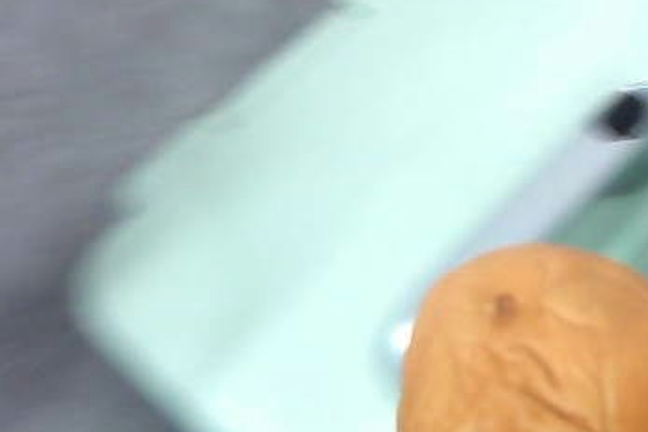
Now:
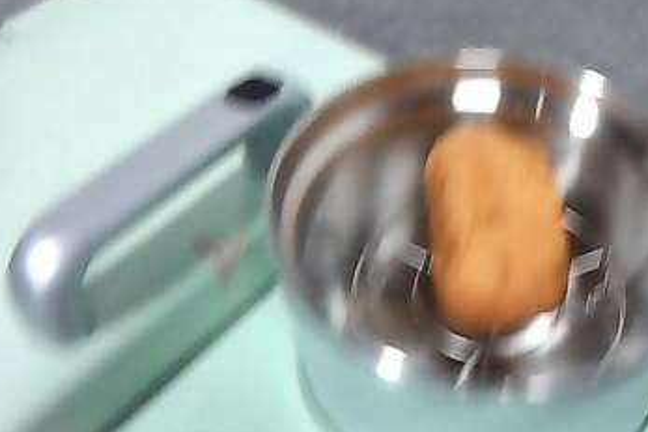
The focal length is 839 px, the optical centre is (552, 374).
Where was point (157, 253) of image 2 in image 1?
hidden
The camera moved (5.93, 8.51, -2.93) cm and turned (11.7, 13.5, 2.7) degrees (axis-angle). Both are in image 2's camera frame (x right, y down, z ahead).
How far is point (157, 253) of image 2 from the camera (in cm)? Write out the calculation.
Match in image 1: hidden, so can't triangulate
Estimated depth ≈ 31.3 cm
